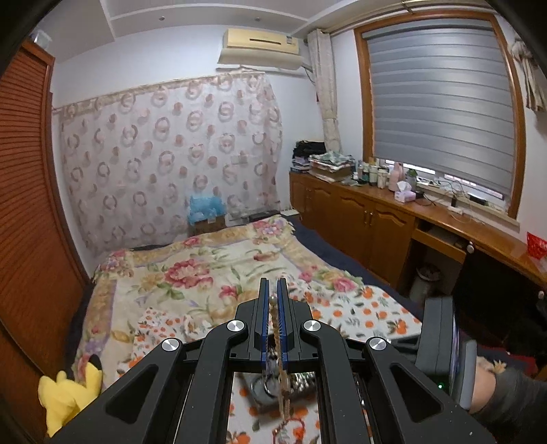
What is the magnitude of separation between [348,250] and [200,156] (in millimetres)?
1636

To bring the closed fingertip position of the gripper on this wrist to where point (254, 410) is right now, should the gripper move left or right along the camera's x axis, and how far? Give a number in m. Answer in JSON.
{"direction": "left", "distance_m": 0.031}

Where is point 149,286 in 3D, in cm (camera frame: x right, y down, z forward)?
(-67.1, 29.2, 97.0)

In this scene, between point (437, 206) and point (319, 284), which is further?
point (437, 206)

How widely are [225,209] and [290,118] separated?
1231 millimetres

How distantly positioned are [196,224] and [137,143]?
976 mm

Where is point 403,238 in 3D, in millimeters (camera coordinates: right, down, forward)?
(883, 40, 1231)

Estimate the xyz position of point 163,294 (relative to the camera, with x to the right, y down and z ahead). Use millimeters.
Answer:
(-545, 308, 914)

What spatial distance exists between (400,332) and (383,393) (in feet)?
1.498

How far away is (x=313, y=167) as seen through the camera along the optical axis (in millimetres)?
1963

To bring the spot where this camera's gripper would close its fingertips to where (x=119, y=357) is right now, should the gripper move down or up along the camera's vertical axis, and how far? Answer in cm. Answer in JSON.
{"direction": "down", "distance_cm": 42.5}

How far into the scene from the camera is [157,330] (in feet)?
2.185

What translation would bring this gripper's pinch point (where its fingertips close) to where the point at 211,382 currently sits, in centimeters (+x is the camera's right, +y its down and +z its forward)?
(-1.9, 1.2, -8.0)

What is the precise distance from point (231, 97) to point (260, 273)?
1710 millimetres

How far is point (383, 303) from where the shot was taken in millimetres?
463

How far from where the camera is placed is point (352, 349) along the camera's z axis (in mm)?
66

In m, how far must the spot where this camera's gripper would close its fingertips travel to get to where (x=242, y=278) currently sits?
0.938

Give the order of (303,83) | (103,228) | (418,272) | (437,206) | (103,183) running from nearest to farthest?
(437,206), (418,272), (103,183), (103,228), (303,83)

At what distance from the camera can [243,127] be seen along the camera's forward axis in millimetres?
1911

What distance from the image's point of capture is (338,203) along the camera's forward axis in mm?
1758

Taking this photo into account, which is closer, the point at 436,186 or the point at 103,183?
the point at 436,186

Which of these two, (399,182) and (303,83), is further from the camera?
(303,83)

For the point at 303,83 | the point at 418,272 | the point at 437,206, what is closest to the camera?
the point at 437,206

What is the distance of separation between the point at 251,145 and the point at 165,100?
0.990m

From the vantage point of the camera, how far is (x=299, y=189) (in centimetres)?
228.3

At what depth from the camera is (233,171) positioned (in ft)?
6.751

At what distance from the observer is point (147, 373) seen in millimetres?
50
